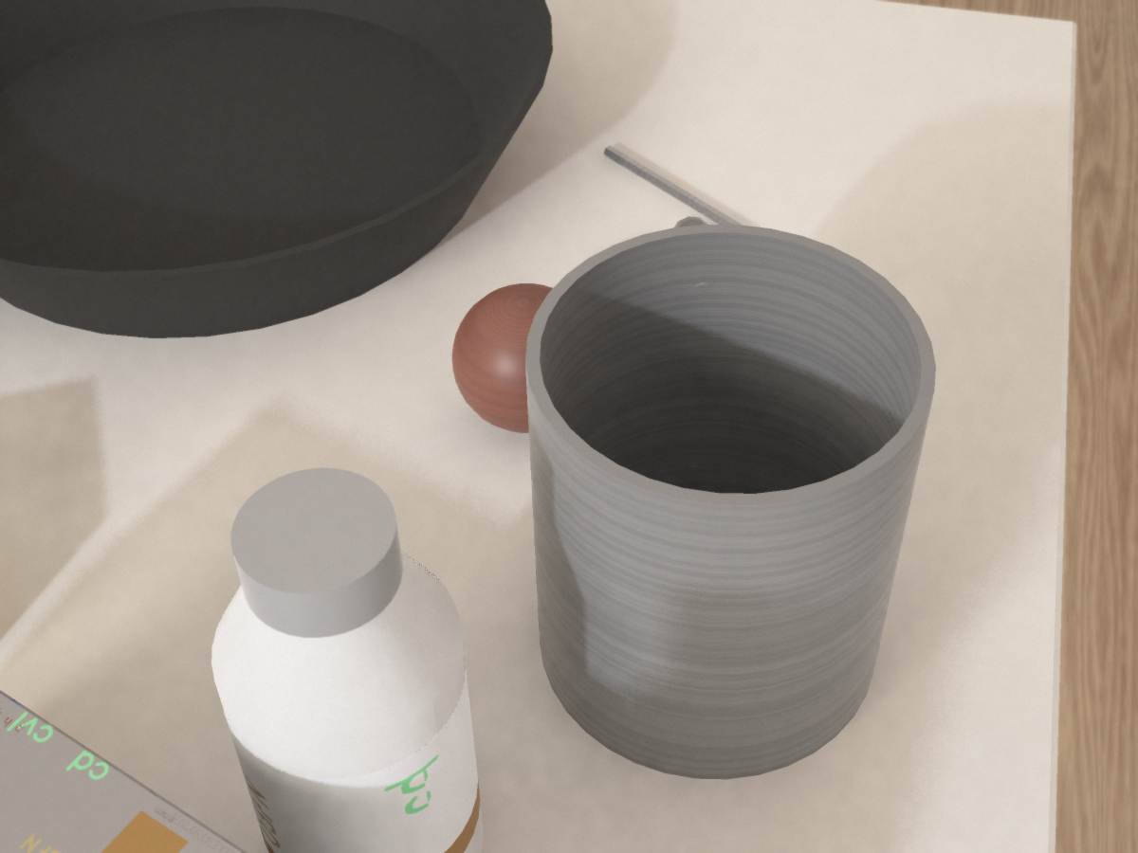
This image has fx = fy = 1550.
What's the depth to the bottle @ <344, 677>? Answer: 0.285 m
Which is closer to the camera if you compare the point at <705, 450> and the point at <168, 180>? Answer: the point at <705, 450>
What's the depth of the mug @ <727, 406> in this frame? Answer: 0.398 m
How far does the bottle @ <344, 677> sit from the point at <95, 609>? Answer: 0.151 m
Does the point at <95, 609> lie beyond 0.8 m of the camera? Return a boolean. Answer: false
